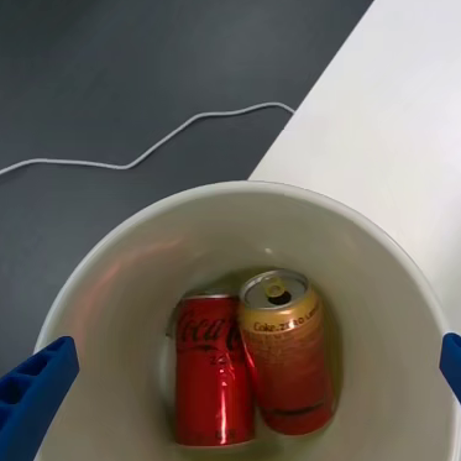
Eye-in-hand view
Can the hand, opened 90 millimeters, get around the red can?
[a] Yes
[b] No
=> a
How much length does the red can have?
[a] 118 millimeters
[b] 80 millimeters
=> a
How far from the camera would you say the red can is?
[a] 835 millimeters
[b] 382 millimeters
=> b
